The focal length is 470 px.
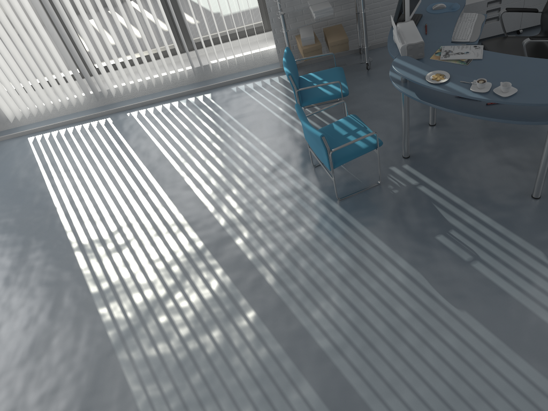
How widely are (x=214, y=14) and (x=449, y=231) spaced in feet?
12.4

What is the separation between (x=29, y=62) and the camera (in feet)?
17.2

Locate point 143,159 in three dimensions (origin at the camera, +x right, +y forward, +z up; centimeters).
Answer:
(-134, 489, 47)

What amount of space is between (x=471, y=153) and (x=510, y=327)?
160 centimetres

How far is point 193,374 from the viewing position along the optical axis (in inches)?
123

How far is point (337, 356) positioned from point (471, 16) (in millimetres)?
3093

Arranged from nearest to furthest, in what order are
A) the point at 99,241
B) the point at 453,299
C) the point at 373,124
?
the point at 453,299
the point at 99,241
the point at 373,124

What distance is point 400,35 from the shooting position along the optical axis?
384cm

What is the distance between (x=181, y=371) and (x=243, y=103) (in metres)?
3.06

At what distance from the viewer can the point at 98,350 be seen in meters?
3.40

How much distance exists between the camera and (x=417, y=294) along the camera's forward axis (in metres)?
3.18

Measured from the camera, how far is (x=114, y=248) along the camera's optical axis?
13.4 feet

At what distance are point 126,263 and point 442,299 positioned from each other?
247cm

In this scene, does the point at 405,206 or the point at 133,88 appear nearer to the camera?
the point at 405,206

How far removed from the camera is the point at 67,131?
5.62 m

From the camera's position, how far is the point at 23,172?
5208mm

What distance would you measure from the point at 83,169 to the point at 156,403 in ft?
9.35

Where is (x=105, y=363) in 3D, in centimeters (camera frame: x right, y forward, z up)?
(-118, 331, -110)

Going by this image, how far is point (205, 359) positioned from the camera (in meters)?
3.17

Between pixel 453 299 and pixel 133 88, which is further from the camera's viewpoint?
pixel 133 88

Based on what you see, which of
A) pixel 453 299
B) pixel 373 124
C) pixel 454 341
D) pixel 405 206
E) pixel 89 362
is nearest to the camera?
pixel 454 341

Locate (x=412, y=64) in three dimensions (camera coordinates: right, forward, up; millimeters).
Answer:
(1009, 3448, 1025)

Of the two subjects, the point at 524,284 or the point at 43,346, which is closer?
the point at 524,284
